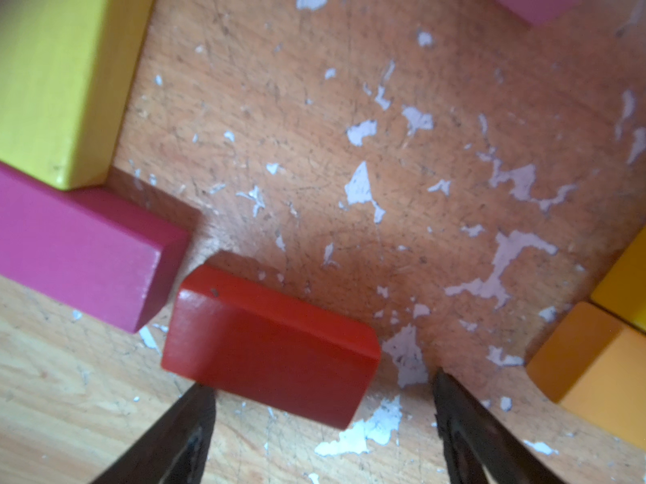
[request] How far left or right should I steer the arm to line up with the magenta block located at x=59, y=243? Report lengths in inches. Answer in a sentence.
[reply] In the left-right direction, the magenta block located at x=59, y=243 is displaced from the claw by 2.8 inches to the left.
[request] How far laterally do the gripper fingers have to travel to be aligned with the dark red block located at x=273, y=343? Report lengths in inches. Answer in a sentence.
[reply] The left/right gap between the gripper fingers and the dark red block located at x=273, y=343 measures 0.6 inches to the left.
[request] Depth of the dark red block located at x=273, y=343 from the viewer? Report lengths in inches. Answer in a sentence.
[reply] Along the camera's viewing axis, the dark red block located at x=273, y=343 is 3.1 inches out.
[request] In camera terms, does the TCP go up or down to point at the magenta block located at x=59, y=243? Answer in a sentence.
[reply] In the camera picture, the vertical way to aim at the magenta block located at x=59, y=243 is up.
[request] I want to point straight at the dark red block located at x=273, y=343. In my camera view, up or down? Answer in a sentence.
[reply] For the jaws to point directly at the dark red block located at x=273, y=343, the camera frame direction is up.
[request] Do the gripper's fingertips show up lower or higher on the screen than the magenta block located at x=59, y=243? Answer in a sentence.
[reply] The gripper's fingertips are lower in the image.
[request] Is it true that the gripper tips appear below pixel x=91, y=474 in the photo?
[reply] No.
